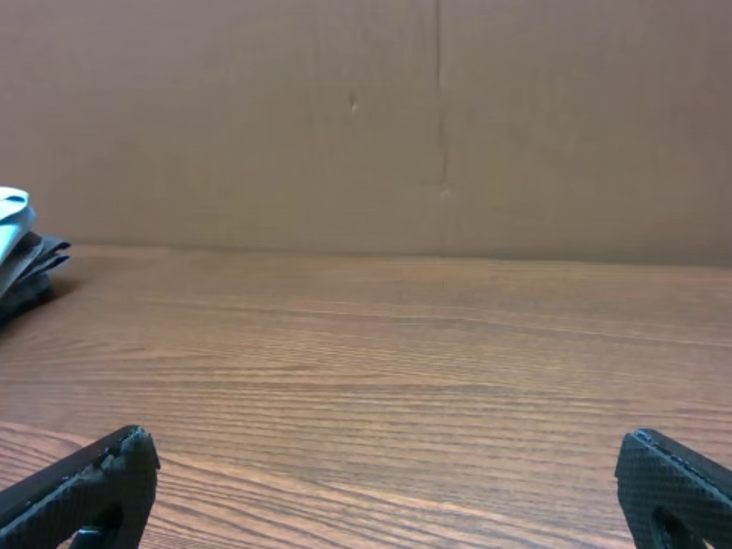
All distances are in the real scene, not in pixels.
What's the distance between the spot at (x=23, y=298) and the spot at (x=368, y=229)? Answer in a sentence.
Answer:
My estimate is 428 mm.
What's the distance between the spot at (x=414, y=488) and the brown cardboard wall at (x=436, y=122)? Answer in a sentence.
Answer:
My estimate is 397 mm.
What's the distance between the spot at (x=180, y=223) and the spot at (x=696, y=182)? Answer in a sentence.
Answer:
My estimate is 676 mm.
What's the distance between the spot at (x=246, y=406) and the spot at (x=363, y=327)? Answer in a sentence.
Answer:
My estimate is 146 mm.
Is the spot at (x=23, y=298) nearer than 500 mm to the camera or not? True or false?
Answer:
false
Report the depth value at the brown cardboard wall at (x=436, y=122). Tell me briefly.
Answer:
559 mm, roughly.
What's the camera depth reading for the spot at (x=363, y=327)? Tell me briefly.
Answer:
Depth: 507 mm.
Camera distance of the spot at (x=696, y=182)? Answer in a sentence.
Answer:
The spot at (x=696, y=182) sits about 515 mm away.
